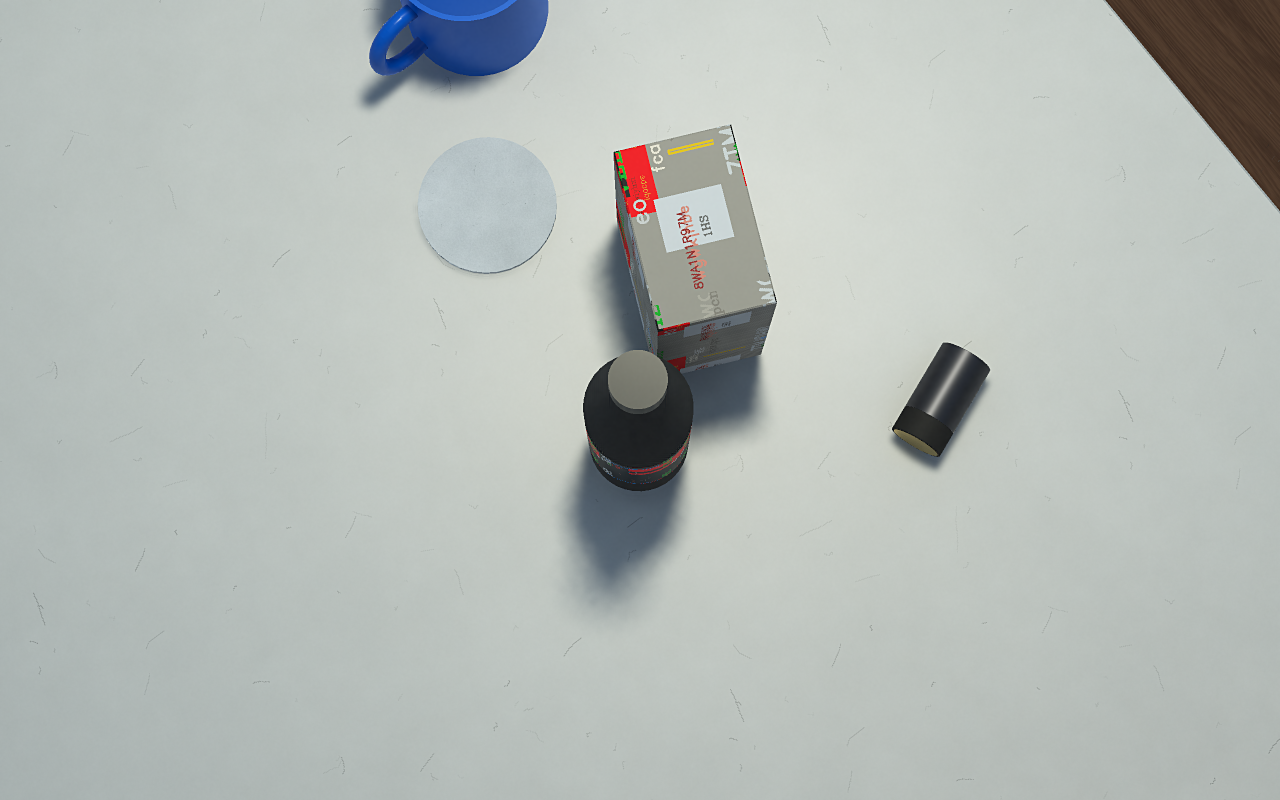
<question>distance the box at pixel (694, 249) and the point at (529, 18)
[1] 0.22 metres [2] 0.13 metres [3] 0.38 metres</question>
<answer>[1]</answer>
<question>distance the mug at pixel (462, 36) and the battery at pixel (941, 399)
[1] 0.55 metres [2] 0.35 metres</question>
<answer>[2]</answer>
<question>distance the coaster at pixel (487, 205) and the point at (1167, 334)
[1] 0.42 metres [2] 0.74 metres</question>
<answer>[1]</answer>
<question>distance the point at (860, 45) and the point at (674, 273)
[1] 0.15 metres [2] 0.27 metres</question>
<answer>[2]</answer>
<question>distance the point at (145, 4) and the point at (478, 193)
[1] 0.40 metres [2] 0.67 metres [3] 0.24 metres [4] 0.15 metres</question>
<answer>[3]</answer>
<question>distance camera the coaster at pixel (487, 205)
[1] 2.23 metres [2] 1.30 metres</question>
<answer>[2]</answer>
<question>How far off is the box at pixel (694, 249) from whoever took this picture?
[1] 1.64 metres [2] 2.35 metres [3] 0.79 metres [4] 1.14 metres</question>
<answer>[4]</answer>
